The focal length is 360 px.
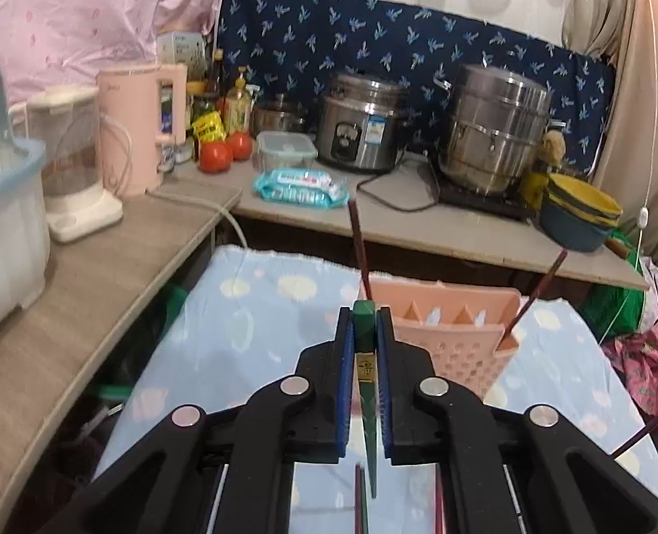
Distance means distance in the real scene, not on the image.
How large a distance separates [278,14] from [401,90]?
53.9 cm

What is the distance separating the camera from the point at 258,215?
0.71 meters

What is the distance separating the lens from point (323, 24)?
97.0cm

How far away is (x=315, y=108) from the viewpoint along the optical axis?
115.8 centimetres

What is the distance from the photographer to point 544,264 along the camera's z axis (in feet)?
2.26

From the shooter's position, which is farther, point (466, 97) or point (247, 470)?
point (466, 97)

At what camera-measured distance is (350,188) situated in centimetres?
85.9

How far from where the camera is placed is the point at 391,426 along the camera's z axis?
74 mm

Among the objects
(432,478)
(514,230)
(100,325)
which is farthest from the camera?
(514,230)

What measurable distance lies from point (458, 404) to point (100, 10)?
879 mm

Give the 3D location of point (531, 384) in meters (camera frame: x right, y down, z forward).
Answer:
(0.281, 0.177, 0.428)

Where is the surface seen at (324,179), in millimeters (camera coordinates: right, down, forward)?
(-11, -198, 788)

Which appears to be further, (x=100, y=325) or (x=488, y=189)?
(x=488, y=189)

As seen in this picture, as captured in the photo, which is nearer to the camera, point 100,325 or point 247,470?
point 247,470

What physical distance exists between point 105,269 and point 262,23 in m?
1.01

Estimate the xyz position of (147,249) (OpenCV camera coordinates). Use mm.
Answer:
(-274, -19, 487)

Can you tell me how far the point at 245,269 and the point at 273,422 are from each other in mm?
501

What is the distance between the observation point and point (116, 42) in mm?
602

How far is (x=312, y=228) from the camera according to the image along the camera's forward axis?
0.75 meters

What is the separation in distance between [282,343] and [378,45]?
1.00m

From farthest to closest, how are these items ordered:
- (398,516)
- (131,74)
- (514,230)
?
(514,230)
(131,74)
(398,516)

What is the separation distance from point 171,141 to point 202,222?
18.7cm

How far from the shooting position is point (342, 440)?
0.07m
